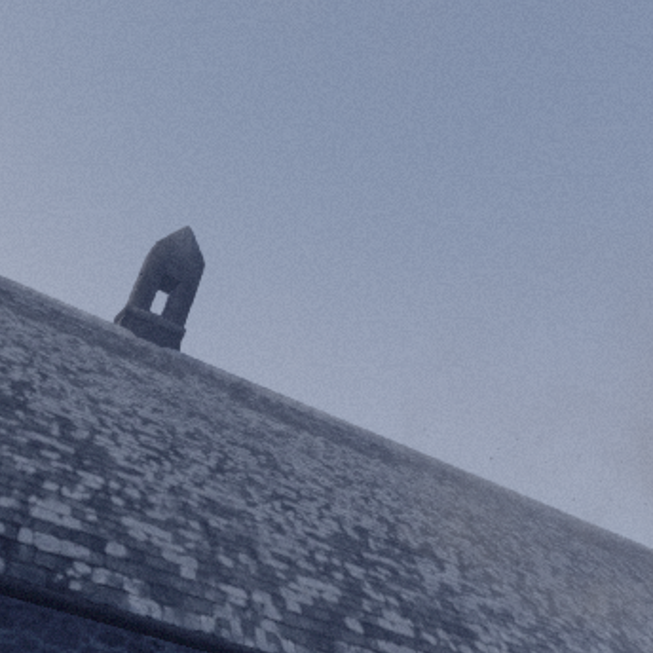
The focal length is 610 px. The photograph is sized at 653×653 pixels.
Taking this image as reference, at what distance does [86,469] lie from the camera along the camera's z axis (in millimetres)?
10724

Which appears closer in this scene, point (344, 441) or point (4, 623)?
point (4, 623)

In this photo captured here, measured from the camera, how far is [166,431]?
13.5m

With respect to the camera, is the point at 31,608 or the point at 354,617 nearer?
the point at 31,608

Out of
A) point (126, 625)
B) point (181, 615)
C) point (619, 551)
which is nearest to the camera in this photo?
point (126, 625)

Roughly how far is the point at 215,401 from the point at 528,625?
8.78 meters

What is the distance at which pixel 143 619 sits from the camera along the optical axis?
8.76 m

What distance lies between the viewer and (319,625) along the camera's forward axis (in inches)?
428

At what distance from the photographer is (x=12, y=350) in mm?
12681

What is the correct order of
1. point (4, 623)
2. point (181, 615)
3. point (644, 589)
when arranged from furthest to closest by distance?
point (644, 589) > point (181, 615) > point (4, 623)

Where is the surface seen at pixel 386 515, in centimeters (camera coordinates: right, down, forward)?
(134, 457, 1584)

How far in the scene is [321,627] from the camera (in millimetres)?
10842

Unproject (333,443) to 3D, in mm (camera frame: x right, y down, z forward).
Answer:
(65, 3293, 18105)

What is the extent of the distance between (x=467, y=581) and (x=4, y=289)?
1321 centimetres

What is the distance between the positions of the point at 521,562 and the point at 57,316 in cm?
1389

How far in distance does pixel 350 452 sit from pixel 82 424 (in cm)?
849

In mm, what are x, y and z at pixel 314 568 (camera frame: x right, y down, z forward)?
(-331, 4541, 12167)

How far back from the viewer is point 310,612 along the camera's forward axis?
11.0 m

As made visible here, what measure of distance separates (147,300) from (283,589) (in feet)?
29.7

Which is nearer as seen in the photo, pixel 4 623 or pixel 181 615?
pixel 4 623

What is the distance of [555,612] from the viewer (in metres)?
16.2

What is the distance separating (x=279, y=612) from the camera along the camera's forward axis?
416 inches

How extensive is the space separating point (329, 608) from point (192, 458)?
4008mm
